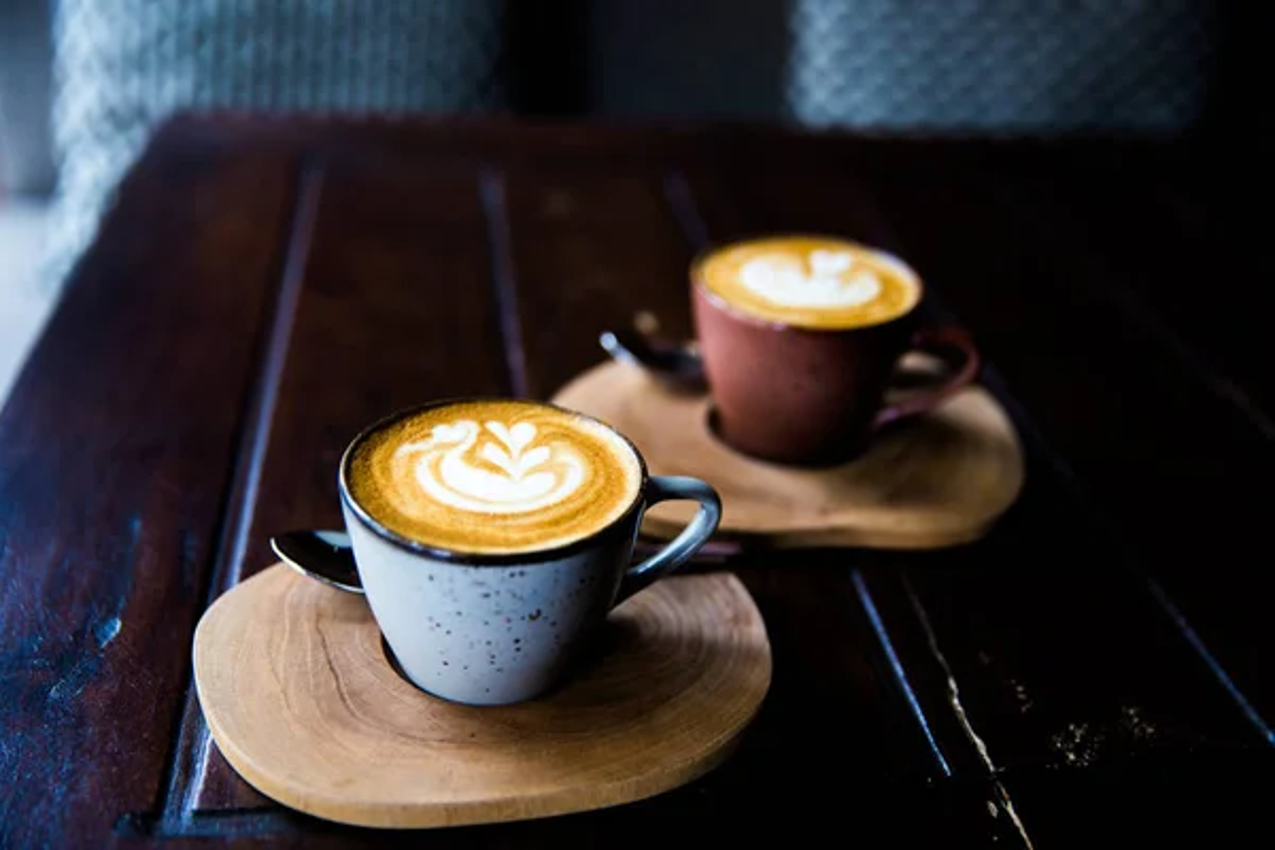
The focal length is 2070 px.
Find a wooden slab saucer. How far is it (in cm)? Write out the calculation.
Pixel: (474, 757)
Endpoints: (207, 710), (759, 702)
Size in pixels = √((759 − 207)² + (710 − 702)²) = 552 px
True size ≈ 16.7 cm
Depth = focal length × true size ÷ size in pixels = 2070 × 16.7 ÷ 552 = 62.6 cm
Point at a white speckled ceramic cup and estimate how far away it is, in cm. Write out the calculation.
Pixel: (511, 593)
Endpoints: (379, 623), (715, 530)
Size in pixels = √((715 − 379)² + (623 − 530)²) = 349 px
True size ≈ 10.3 cm
Depth = focal length × true size ÷ size in pixels = 2070 × 10.3 ÷ 349 = 61.1 cm
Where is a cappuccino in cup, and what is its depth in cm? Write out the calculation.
Pixel: (502, 540)
Endpoints: (358, 562), (719, 506)
Size in pixels = √((719 − 358)² + (562 − 506)²) = 365 px
True size ≈ 10.9 cm
Depth = focal length × true size ÷ size in pixels = 2070 × 10.9 ÷ 365 = 61.8 cm
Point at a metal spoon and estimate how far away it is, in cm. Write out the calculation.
Pixel: (657, 358)
Endpoints: (602, 334), (706, 381)
Size in pixels = √((706 − 602)² + (381 − 334)²) = 114 px
True size ≈ 4.6 cm
Depth = focal length × true size ÷ size in pixels = 2070 × 4.6 ÷ 114 = 83.5 cm
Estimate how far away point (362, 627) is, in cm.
65.9
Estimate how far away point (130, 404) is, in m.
0.797
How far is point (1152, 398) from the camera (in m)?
0.871
